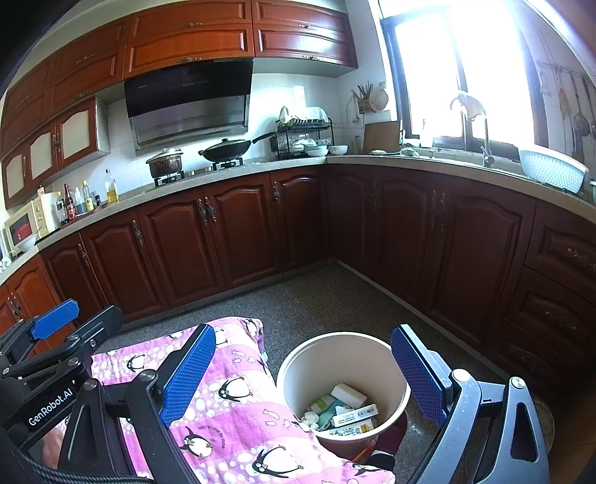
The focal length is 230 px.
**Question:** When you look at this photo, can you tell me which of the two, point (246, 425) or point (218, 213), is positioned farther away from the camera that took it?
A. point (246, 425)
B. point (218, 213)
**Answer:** B.

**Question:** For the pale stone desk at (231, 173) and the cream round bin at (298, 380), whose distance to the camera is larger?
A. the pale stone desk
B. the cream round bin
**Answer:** A.

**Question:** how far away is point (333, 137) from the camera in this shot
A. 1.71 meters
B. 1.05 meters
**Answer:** A.

